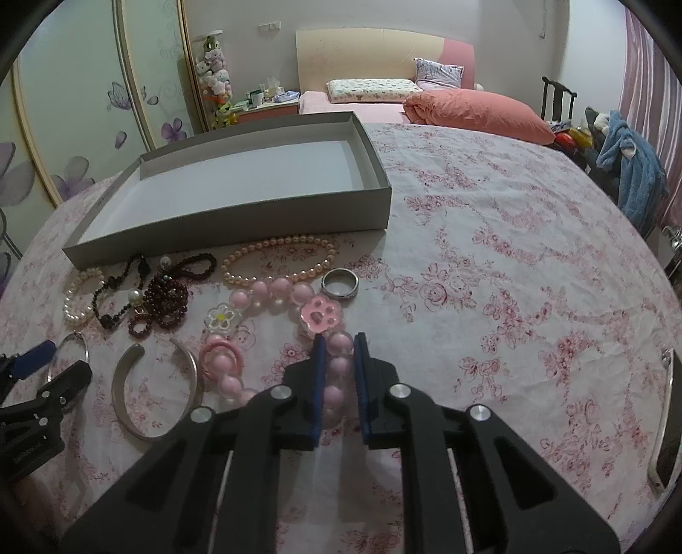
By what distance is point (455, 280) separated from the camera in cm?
15.4

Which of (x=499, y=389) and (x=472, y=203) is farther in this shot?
(x=472, y=203)

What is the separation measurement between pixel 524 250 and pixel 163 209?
34.0 cm

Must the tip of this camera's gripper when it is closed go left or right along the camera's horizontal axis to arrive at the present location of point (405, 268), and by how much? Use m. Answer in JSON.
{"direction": "right", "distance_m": 0.040}

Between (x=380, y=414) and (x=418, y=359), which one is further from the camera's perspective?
(x=418, y=359)

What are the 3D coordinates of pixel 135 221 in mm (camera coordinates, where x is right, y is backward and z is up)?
(-224, -217, 62)

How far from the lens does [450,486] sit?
4.0 centimetres

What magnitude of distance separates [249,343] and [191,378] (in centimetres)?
4.0

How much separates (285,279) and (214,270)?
0.06m

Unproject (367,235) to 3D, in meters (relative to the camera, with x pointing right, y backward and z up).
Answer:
(0.019, -0.181, 0.030)

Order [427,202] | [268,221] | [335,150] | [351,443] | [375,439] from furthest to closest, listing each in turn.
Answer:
[335,150], [427,202], [268,221], [351,443], [375,439]

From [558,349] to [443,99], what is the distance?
1.18 m

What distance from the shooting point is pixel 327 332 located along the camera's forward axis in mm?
132

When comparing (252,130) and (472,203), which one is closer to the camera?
(472,203)

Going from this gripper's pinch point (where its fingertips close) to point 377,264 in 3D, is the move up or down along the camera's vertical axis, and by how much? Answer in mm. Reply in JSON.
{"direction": "up", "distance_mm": 45}

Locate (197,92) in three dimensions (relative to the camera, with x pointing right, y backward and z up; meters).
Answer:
(-1.150, -1.478, 1.500)

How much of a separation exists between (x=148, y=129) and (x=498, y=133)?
186.1 centimetres

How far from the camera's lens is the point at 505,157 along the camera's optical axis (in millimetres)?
284

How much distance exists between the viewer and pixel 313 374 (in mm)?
87

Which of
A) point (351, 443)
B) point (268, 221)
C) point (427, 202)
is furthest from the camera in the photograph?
point (427, 202)

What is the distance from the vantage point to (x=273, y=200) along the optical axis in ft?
0.51

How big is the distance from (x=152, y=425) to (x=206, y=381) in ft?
0.15

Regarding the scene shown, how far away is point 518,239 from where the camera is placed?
6.94 inches

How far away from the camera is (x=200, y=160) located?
29.3 cm

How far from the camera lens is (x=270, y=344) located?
0.13m

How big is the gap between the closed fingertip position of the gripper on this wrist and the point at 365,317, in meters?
0.02

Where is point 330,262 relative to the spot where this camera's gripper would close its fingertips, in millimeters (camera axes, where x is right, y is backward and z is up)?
(-7, -37, 46)
